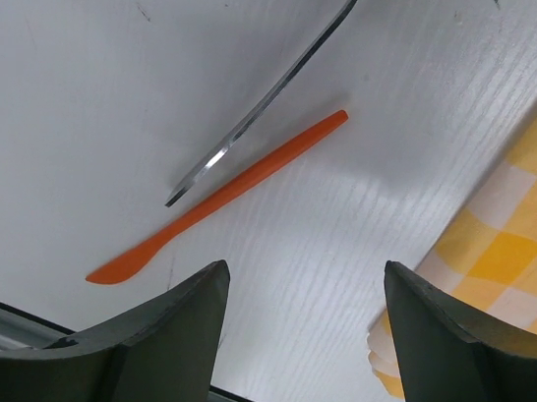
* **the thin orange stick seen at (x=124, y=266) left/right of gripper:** Left
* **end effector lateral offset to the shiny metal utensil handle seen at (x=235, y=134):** Left by 1.2 in
